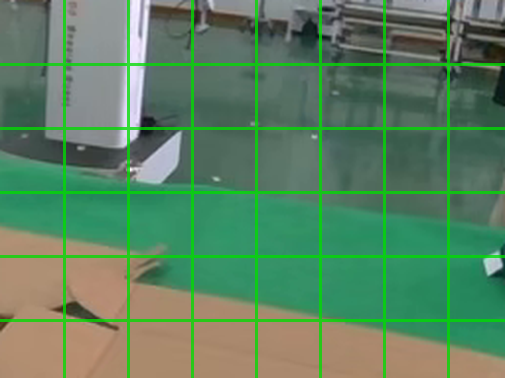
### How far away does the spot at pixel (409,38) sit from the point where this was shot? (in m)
6.11 m

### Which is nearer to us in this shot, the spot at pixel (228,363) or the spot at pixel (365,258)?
The spot at pixel (228,363)

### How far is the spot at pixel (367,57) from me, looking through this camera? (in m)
6.09 m

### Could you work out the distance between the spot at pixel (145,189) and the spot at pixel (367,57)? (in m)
5.48 m

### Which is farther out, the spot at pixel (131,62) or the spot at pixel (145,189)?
The spot at pixel (131,62)

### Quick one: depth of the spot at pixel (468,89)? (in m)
5.38 m

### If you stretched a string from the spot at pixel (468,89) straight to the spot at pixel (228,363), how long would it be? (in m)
5.24 m

